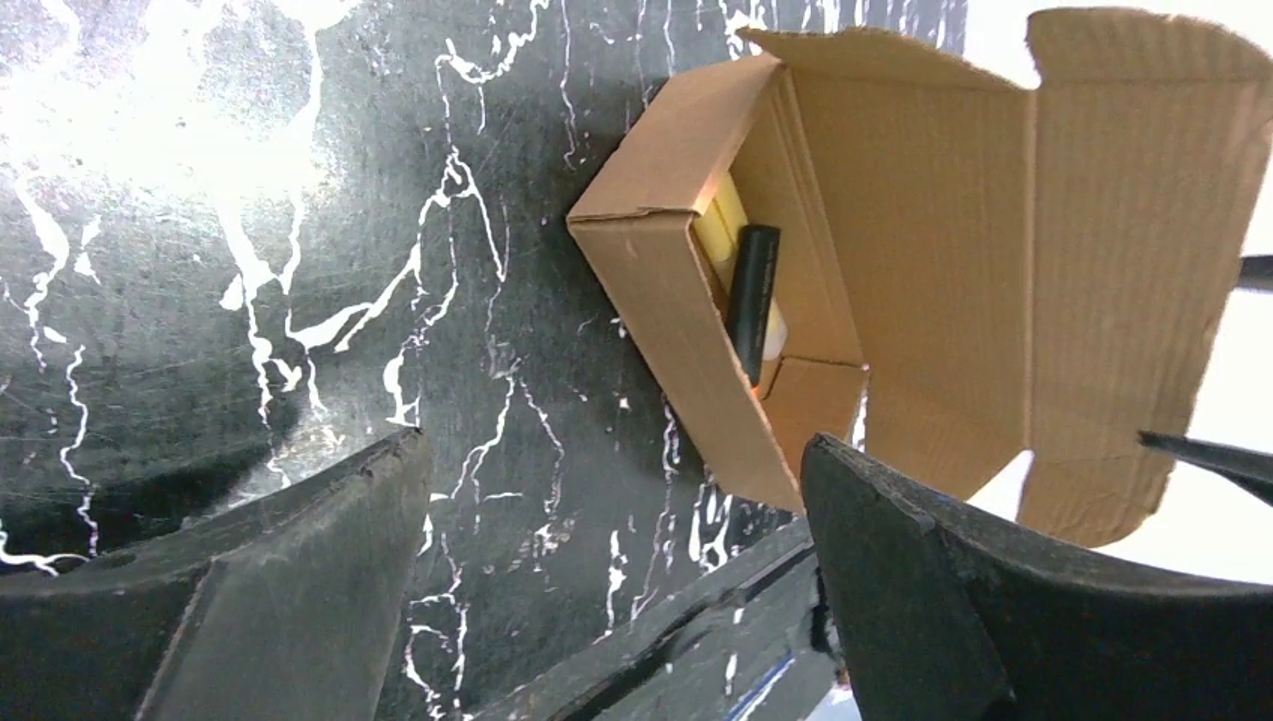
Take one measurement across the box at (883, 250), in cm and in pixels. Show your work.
Real size ≈ 19.6 cm
Edges: (571, 212), (1227, 292)
Size in pixels = √((1227 − 571)² + (292 − 212)²) = 661 px
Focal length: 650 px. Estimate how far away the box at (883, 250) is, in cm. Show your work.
Depth = focal length × real size ÷ size in pixels = 650 × 19.6 ÷ 661 = 19.3 cm
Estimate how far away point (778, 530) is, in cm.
40.8
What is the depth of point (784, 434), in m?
0.341
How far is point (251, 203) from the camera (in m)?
0.143
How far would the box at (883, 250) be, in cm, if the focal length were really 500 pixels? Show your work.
Depth = focal length × real size ÷ size in pixels = 500 × 19.6 ÷ 661 = 14.8 cm
